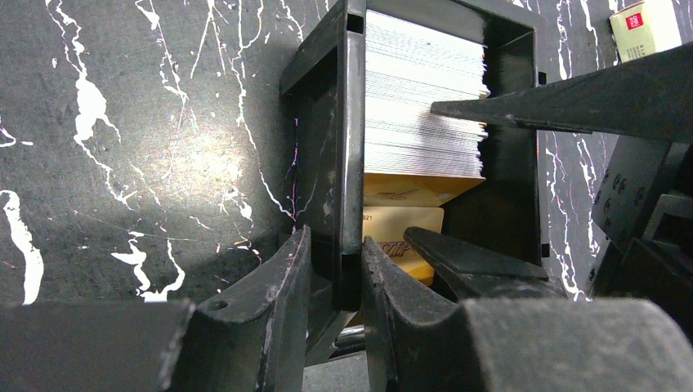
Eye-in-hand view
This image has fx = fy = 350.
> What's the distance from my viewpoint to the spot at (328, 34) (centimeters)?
14.0 centimetres
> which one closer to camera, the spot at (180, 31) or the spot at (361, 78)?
the spot at (361, 78)
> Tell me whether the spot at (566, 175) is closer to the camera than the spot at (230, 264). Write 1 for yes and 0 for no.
0
